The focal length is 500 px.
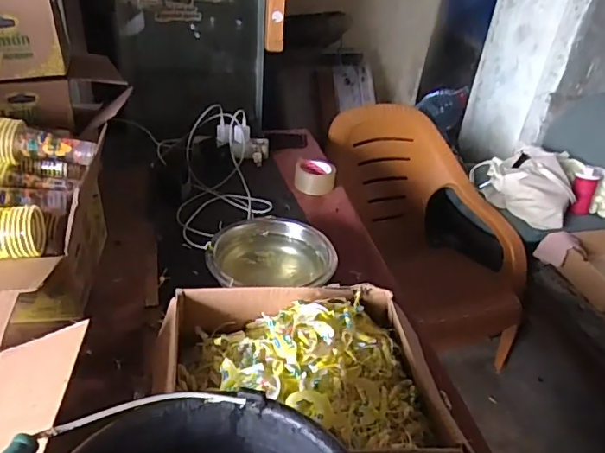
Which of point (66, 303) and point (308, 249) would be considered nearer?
point (66, 303)

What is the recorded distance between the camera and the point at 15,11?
0.93 metres

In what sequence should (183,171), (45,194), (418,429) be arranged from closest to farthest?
(418,429), (45,194), (183,171)

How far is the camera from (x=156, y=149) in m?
1.31

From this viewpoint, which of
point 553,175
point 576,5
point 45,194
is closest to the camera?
point 45,194

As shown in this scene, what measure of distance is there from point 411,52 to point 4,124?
1759 mm

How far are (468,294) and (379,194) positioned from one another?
43.6 cm

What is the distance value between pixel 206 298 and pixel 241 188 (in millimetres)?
500

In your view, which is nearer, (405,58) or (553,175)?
(553,175)

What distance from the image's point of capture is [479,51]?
2.54 m

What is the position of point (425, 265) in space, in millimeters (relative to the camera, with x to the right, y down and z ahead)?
(421, 134, 1716)

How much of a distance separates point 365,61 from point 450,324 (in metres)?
1.15

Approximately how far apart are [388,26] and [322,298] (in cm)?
164.5

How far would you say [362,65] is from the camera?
6.742ft

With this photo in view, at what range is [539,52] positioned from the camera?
2.13 meters

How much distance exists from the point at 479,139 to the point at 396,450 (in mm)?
2249

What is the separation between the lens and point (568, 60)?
6.856ft

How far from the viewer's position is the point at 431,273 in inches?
67.29

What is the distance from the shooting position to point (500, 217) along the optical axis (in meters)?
1.60

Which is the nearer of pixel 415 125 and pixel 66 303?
pixel 66 303

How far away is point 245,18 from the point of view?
2.06 metres

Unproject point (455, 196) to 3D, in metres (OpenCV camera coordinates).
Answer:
(0.522, -0.102, 1.708)

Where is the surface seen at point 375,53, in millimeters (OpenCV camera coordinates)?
(311, -737, 2135)
